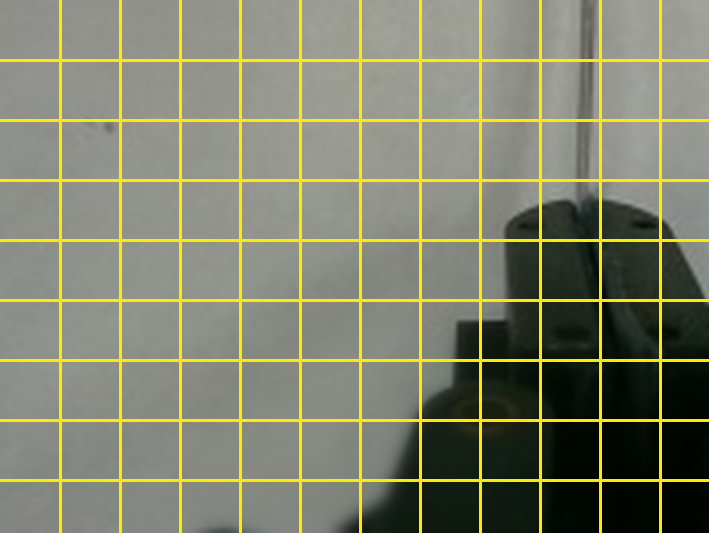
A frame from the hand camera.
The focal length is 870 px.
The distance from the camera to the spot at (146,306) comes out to 12 centimetres.
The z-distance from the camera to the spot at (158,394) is 12 centimetres.
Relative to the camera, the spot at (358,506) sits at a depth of 12 centimetres.
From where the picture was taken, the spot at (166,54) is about 12 centimetres away.
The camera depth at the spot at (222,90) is 12 centimetres.
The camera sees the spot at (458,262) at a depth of 12 centimetres.
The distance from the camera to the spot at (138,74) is 12 centimetres.
